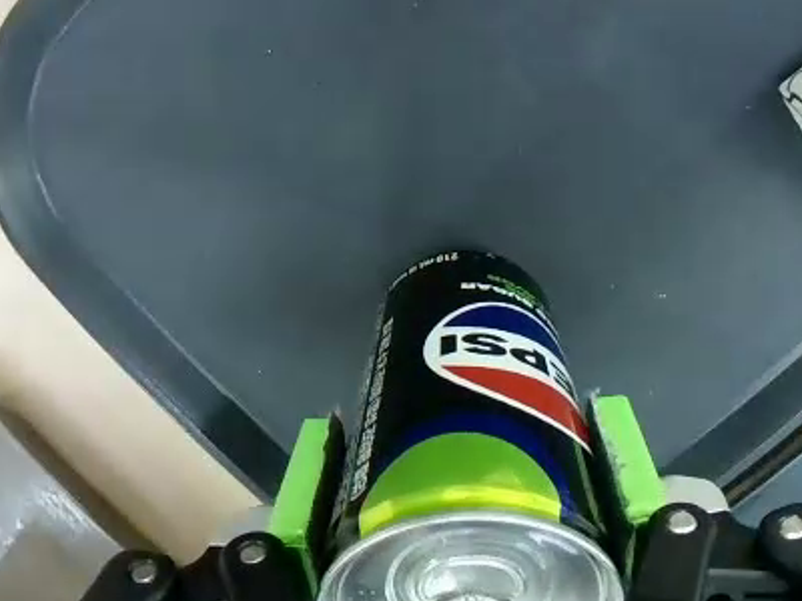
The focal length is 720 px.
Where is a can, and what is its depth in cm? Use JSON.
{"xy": [470, 573], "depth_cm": 9.7}
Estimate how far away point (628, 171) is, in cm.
20.3
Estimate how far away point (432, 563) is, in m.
0.096
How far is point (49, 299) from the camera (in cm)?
22.3
